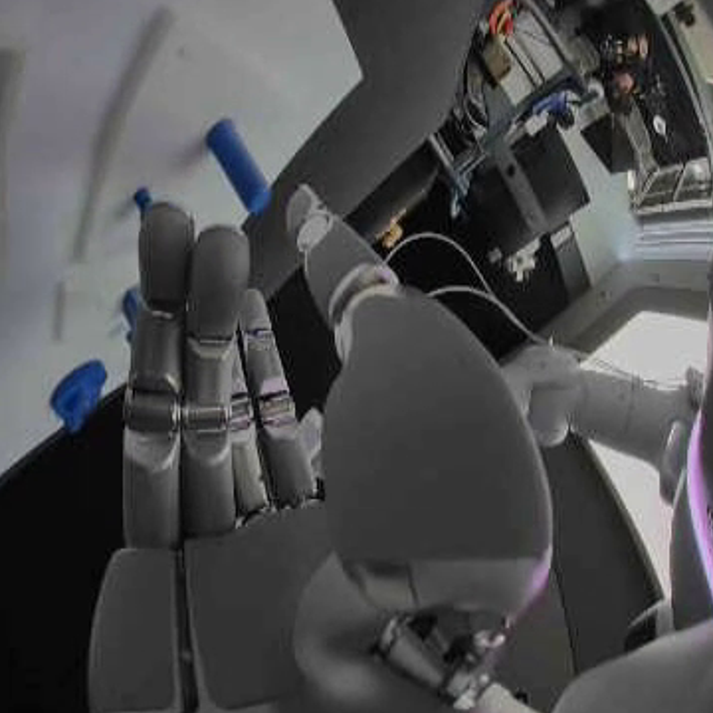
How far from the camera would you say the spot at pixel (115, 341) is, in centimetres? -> 17.5 centimeters
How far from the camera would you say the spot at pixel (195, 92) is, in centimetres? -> 7.7 centimeters
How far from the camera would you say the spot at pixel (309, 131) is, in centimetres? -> 18.2 centimeters
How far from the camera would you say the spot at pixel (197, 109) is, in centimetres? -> 8.5 centimeters
